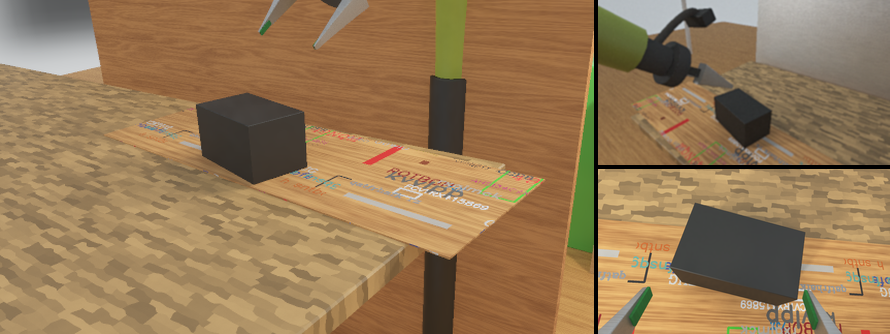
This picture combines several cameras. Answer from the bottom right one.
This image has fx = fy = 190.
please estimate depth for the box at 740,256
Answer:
8.9 in
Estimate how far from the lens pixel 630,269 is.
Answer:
11.2 in
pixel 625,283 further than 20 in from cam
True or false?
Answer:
false
